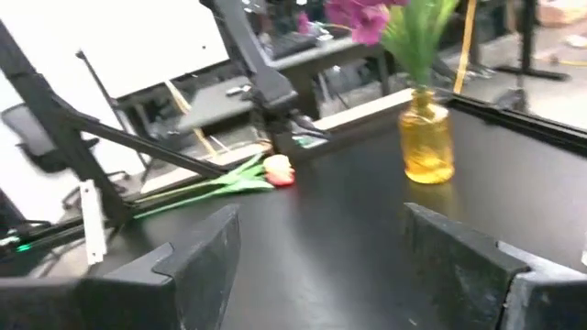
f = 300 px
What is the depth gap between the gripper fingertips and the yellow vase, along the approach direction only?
28.6 cm.
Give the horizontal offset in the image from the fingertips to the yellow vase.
Right: 15.1 cm.
